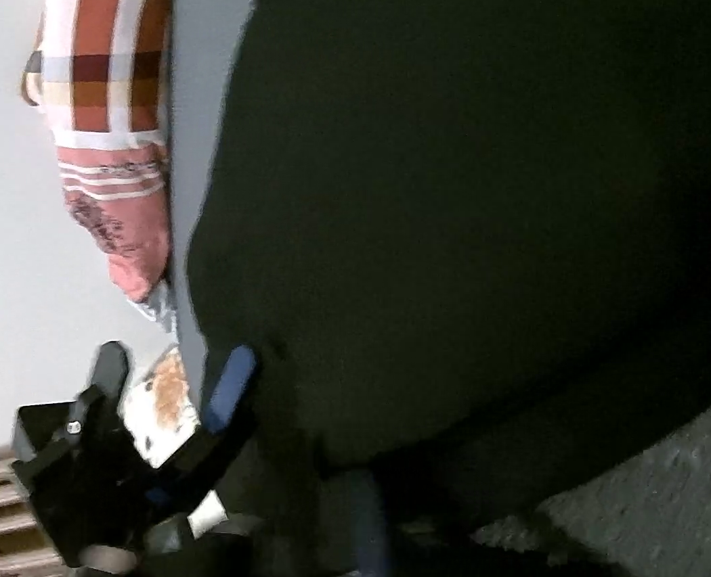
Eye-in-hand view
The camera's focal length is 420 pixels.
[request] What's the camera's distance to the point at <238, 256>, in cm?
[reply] It's 20.3 cm away.
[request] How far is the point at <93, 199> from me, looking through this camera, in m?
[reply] Around 0.441 m.
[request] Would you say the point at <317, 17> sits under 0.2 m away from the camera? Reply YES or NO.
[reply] YES
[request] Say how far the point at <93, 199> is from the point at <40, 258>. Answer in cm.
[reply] Just about 31.1 cm.
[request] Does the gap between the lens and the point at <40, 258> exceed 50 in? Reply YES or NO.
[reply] NO
